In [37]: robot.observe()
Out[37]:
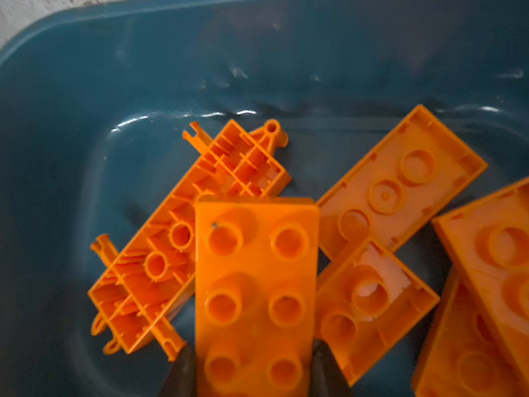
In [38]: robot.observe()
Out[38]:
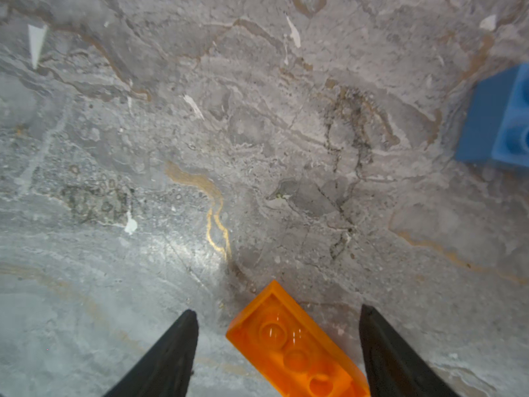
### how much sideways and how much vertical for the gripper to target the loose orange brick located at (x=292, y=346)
right: 0.9 centimetres and down: 1.8 centimetres

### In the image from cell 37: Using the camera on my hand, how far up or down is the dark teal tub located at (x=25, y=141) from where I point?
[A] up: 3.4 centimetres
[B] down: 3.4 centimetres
A

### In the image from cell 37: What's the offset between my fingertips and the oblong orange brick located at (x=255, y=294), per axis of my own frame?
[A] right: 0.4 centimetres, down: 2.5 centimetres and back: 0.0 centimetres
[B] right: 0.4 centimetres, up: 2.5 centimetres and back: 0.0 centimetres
B

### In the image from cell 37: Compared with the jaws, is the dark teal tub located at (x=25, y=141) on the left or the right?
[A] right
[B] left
B

